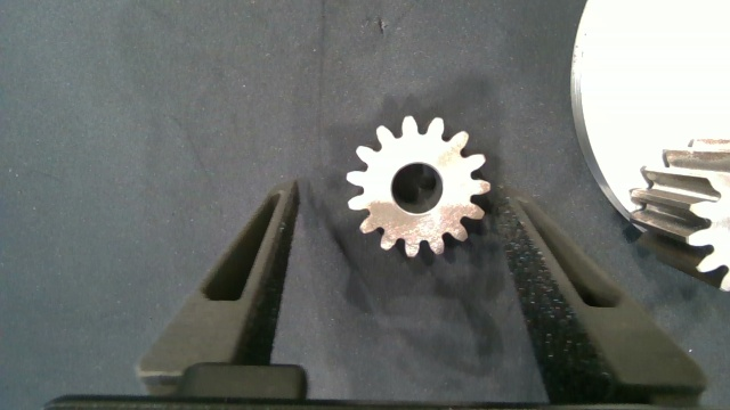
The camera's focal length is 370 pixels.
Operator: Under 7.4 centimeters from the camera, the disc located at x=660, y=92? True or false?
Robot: false
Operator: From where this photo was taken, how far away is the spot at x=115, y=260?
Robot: about 14.8 centimeters
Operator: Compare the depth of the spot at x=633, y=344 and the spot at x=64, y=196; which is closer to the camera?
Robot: the spot at x=633, y=344
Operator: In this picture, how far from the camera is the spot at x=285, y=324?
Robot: about 14.8 centimeters
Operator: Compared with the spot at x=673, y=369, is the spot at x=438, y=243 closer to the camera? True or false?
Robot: false
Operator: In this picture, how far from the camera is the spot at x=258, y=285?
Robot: about 8.0 centimeters
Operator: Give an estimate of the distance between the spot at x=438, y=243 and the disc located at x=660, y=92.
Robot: about 8.4 centimeters
